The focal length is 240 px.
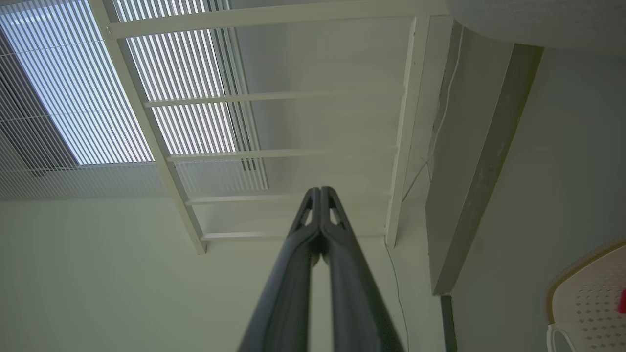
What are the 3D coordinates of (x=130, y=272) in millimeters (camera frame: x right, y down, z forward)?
(-852, 455, 1095)

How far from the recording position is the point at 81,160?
1.154 m

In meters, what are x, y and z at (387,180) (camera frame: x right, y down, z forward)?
(0.324, 0.024, 1.034)

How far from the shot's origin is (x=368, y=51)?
75.0 cm

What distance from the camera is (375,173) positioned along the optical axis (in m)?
1.018

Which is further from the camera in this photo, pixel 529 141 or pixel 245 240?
pixel 245 240

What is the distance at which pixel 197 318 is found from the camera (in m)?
1.010

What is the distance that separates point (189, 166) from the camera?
96.0 cm

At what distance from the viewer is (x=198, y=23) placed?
0.615 m

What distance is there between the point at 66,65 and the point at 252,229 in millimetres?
986

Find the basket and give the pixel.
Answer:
(587, 297)

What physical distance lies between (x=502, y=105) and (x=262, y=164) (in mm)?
781

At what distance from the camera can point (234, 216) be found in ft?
3.543

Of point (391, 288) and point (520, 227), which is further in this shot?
point (391, 288)

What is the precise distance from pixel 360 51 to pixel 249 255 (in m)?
0.925

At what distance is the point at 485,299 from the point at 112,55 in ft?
4.436

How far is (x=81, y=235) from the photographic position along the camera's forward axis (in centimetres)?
117.7

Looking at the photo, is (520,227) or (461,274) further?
(461,274)
